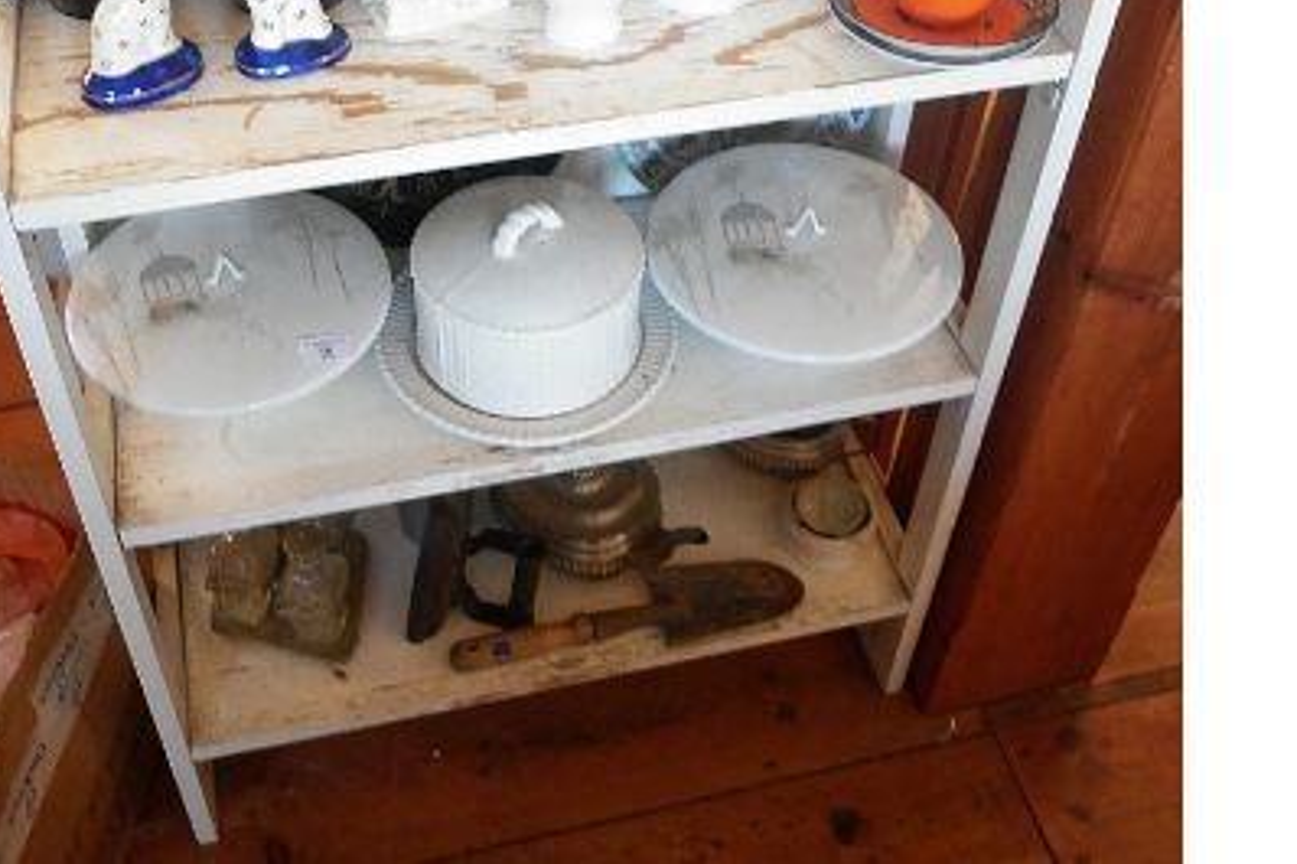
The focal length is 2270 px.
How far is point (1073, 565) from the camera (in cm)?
190.4
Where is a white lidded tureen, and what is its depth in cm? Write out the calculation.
Pixel: (526, 295)
Endpoints: (526, 177), (526, 415)
Apparent size = 415 − 177 = 238 px
Physical size ≈ 17.3 cm
Distance from the camera = focal length × physical size ÷ apparent size = 2270 × 17.3 ÷ 238 = 165.0 cm
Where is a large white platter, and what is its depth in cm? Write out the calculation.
Pixel: (803, 252)
Endpoints: (650, 229), (959, 278)
Apparent size = √((959 − 650)² + (278 − 229)²) = 313 px
Physical size ≈ 24.2 cm
Distance from the camera = focal length × physical size ÷ apparent size = 2270 × 24.2 ÷ 313 = 175.5 cm
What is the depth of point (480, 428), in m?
1.669
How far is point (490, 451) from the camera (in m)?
1.672
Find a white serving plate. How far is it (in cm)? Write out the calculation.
Pixel: (229, 304)
Endpoints: (70, 334), (389, 275)
Apparent size = √((389 − 70)² + (334 − 275)²) = 324 px
Physical size ≈ 24.1 cm
Distance from the camera = focal length × physical size ÷ apparent size = 2270 × 24.1 ÷ 324 = 168.8 cm
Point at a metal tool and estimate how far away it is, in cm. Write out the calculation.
Pixel: (666, 611)
Endpoints: (451, 656), (800, 581)
Apparent size = √((800 − 451)² + (656 − 581)²) = 357 px
Physical size ≈ 30.1 cm
Distance from the camera = focal length × physical size ÷ apparent size = 2270 × 30.1 ÷ 357 = 191.4 cm
